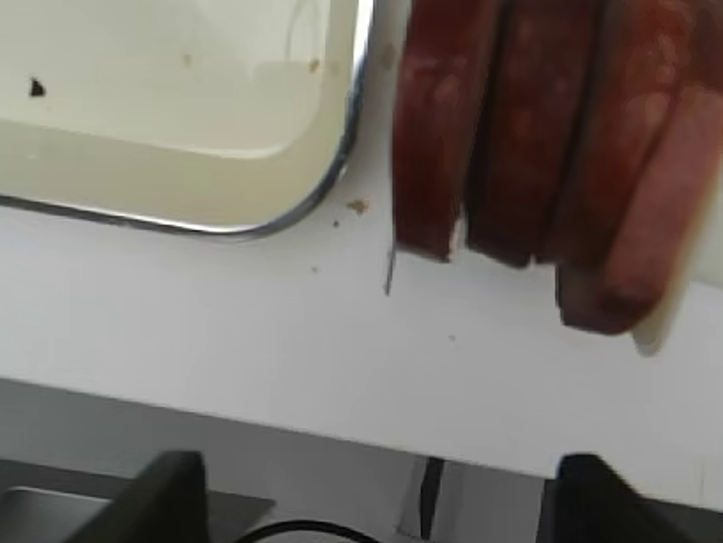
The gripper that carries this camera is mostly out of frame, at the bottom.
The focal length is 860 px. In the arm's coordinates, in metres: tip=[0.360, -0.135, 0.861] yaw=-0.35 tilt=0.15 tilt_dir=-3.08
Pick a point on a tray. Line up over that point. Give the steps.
Tray: pixel (188, 22)
Where the gripper would land: (434, 253)
Gap right in the picture ~ -0.055 m
Gap up in the picture ~ 0.051 m
Picture right, in the arm's axes = (cos(yaw), sin(yaw)) = (cos(-0.35), sin(-0.35)) = (0.939, -0.343)
Picture up, in the arm's axes = (-sin(yaw), cos(yaw)) = (0.343, 0.939)
Move = gap right * picture right + gap up * picture up = -0.055 * (0.939, -0.343) + 0.051 * (0.343, 0.939) = (-0.034, 0.067) m
Target = tip + move = (0.360, -0.135) + (-0.034, 0.067) = (0.326, -0.068) m
Distance to move = sqrt((-0.034)**2 + 0.067**2) = 0.075 m
Already lined up (within 0.02 m)? 0.075 >= 0.02, so no
